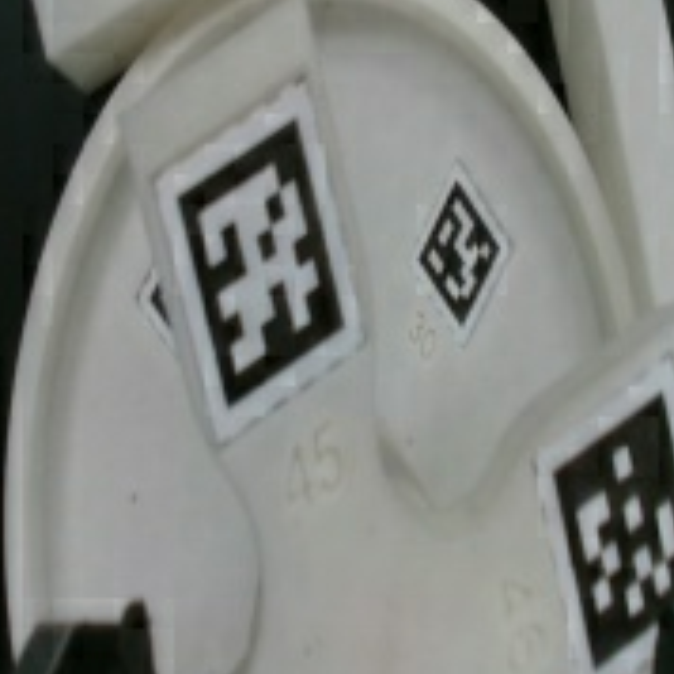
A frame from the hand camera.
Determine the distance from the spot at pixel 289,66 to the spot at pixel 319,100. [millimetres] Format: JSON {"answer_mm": 5}
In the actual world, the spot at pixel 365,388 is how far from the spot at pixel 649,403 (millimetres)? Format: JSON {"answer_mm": 46}
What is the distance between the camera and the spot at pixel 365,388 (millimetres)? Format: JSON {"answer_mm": 92}
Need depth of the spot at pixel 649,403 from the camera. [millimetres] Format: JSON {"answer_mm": 94}
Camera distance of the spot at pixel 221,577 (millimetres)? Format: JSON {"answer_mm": 199}
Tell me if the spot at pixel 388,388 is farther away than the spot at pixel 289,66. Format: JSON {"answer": true}
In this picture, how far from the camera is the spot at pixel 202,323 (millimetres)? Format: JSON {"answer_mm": 91}
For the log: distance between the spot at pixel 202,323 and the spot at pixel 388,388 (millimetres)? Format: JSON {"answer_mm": 117}
